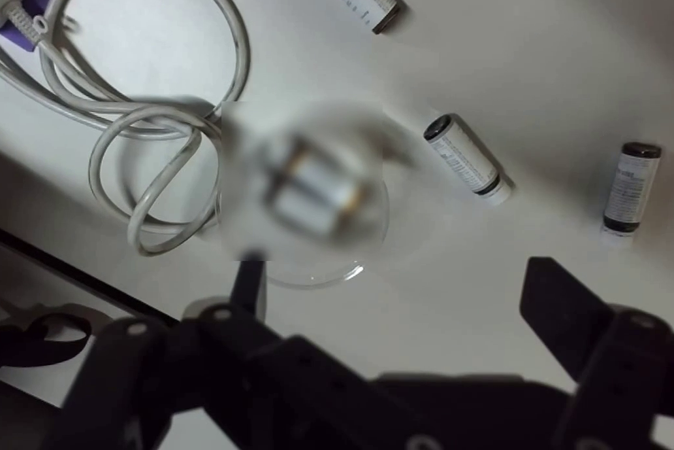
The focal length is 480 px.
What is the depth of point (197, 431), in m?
0.51
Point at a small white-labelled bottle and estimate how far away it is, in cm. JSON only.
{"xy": [445, 135], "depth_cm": 34.6}
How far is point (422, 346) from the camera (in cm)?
44.9
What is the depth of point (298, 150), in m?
0.38
